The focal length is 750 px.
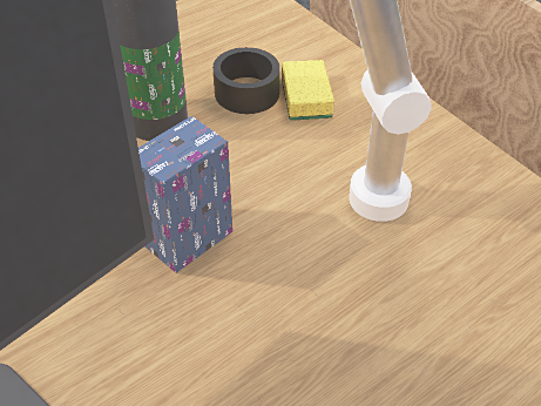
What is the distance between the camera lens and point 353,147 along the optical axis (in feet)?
3.465

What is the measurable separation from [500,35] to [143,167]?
0.648 m

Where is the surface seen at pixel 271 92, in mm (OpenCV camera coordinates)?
(2, -162, 1094)

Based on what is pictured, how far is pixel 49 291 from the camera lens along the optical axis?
2.240 feet

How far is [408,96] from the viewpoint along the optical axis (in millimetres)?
815

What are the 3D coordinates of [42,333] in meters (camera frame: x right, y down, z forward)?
(-0.252, 0.145, 0.846)

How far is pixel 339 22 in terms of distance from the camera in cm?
148.0

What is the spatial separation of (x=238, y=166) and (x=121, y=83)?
42.4 cm

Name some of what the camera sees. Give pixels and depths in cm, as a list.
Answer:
- box [187,191]: 82.9 cm
- sponge [306,90]: 108.9 cm

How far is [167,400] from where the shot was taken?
0.789m

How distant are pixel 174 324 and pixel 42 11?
1.408ft

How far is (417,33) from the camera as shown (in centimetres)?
131.0

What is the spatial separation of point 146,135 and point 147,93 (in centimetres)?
7.6

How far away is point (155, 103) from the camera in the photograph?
1013 mm

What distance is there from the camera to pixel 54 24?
0.535 m
